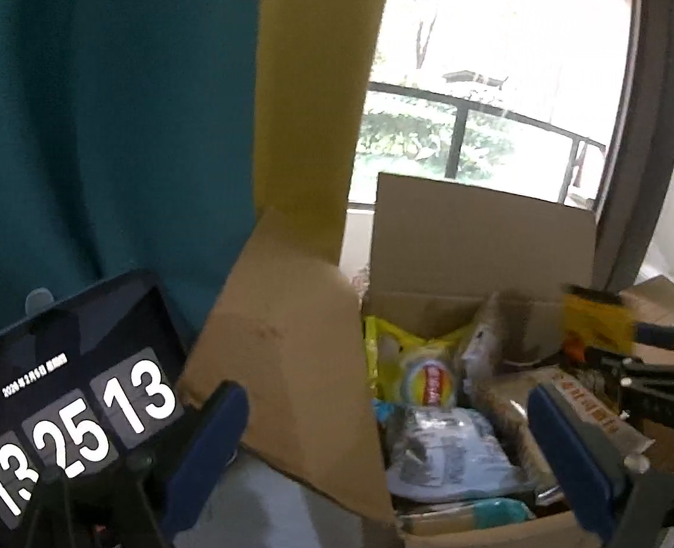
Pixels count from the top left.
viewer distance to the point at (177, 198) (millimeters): 199
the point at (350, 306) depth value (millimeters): 270
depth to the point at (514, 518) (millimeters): 156
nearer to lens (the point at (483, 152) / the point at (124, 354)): point at (124, 354)
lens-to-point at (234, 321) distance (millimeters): 150
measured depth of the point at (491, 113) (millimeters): 1540
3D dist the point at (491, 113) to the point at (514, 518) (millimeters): 1806
